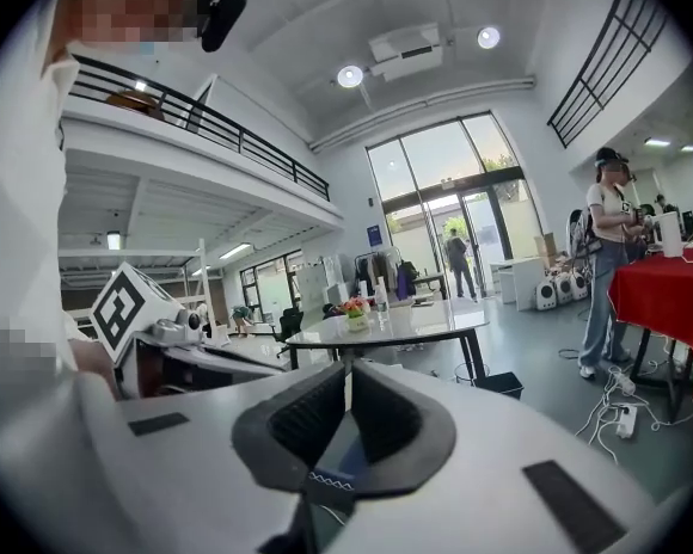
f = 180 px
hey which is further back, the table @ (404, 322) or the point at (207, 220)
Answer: The point at (207, 220).
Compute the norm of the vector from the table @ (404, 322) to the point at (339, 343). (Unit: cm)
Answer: ~37.9 cm.
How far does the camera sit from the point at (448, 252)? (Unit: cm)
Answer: ~370.0 cm.
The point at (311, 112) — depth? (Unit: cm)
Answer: ~377.1 cm.
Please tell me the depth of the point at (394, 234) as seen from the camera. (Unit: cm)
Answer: ~417.5 cm.
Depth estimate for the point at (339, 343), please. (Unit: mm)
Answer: ~900 mm.
